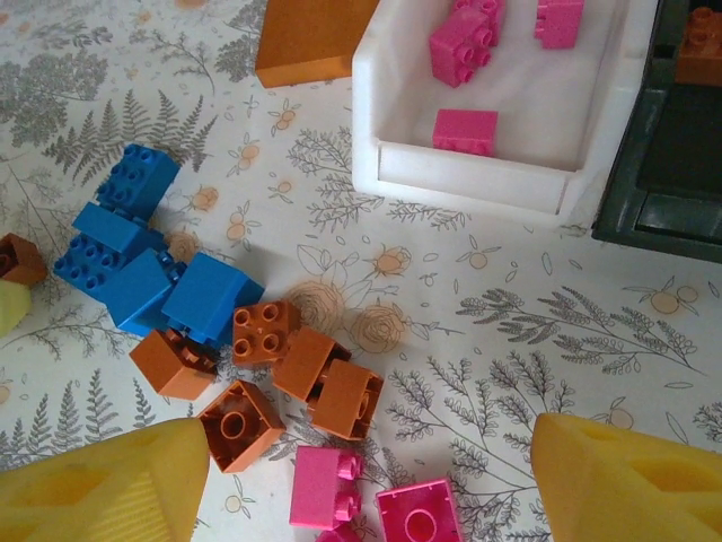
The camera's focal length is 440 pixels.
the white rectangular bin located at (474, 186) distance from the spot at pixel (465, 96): 10 centimeters
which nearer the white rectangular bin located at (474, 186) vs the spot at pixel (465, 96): the white rectangular bin located at (474, 186)
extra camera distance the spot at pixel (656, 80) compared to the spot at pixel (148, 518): 9 centimeters
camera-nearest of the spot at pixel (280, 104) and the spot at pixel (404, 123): the spot at pixel (404, 123)
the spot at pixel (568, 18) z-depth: 25 centimeters
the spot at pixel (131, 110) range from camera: 35 centimeters
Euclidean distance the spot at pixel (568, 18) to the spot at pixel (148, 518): 30 centimeters
